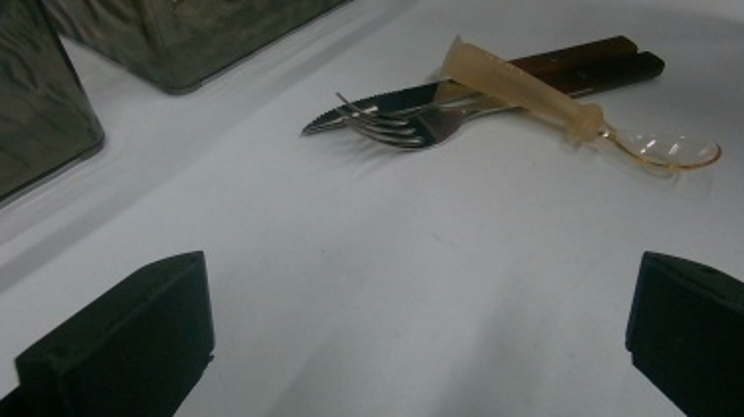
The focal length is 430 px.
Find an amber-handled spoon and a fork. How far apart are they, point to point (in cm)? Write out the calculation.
Amber-handled spoon: at (675, 153), depth ≈ 20.4 cm
Fork: at (416, 131), depth ≈ 19.2 cm
Gap across the image ≈ 12.6 cm
Depth gap = 20.4 - 19.2 = 1.2 cm
Straight-line distance = sqrt(gap across the image^2 + depth gap^2) = sqrt(12.6^2 + 1.2^2) = 12.7 cm
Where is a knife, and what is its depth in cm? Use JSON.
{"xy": [602, 64], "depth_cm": 23.5}
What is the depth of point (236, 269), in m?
0.144
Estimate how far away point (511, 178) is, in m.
0.185
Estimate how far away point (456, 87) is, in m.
0.212
